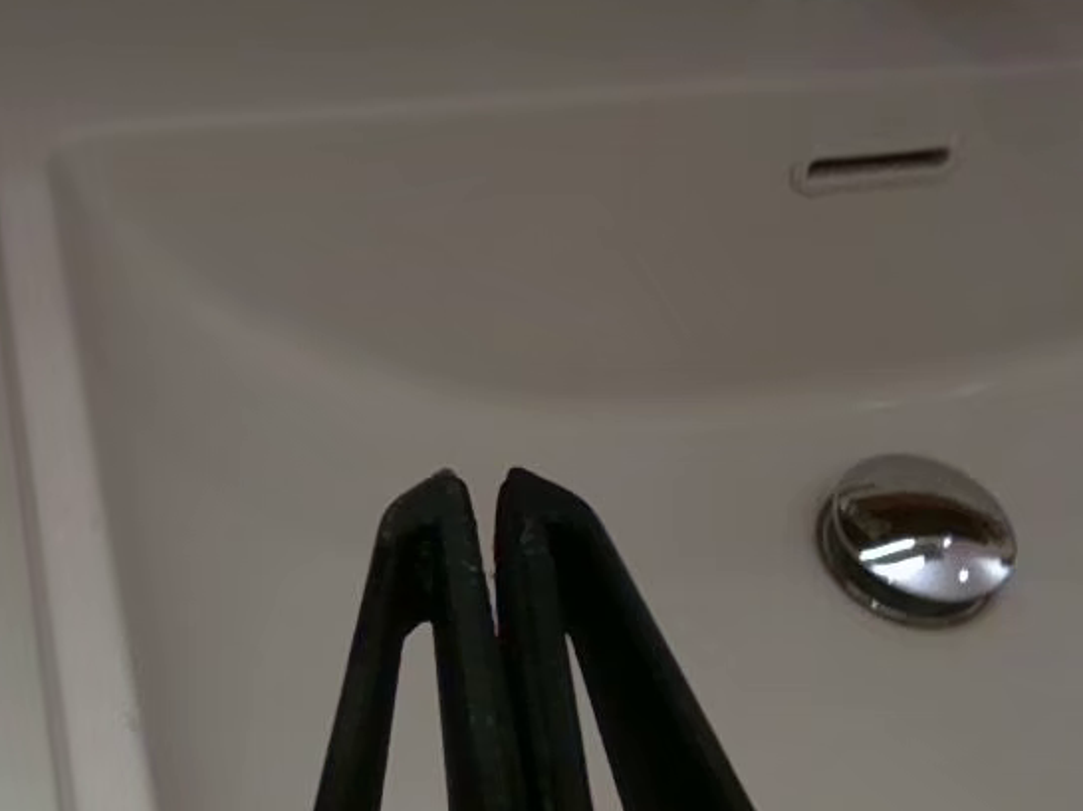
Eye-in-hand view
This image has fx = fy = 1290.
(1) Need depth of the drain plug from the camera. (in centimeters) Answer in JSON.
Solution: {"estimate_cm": 45}
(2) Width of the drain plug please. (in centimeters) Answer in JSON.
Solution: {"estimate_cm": 7}
